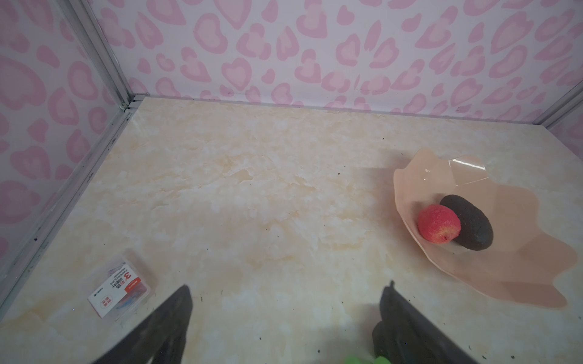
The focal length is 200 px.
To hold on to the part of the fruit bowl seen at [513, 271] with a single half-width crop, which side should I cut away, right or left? Left.
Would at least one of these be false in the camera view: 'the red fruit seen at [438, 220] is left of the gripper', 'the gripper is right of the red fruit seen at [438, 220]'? Yes.
